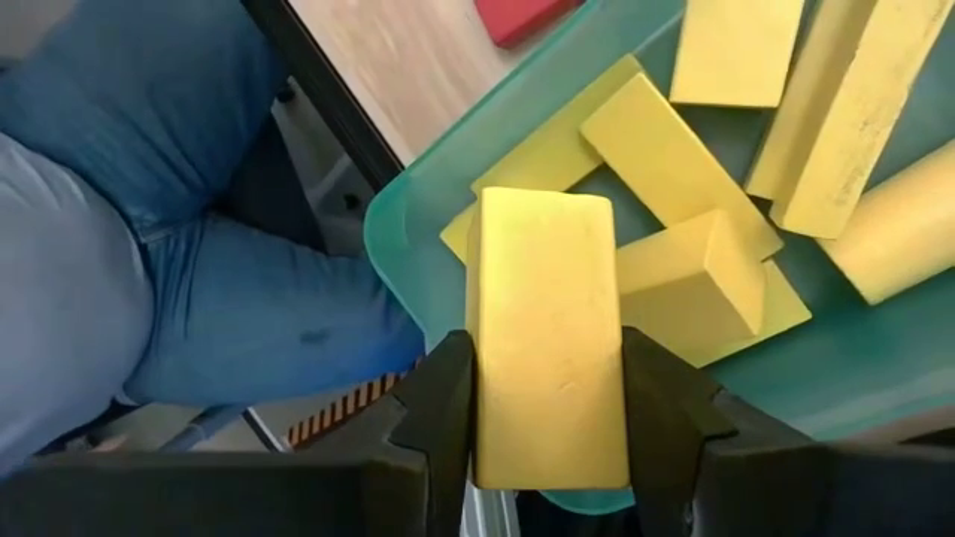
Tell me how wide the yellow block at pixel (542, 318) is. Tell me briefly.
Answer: Best guess: 2.9 cm.
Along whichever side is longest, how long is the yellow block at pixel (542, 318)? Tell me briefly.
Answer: Approximately 5.9 cm.
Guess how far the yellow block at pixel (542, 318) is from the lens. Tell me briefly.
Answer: 9.5 cm.
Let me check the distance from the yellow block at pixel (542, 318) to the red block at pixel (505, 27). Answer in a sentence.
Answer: I get 13.1 cm.
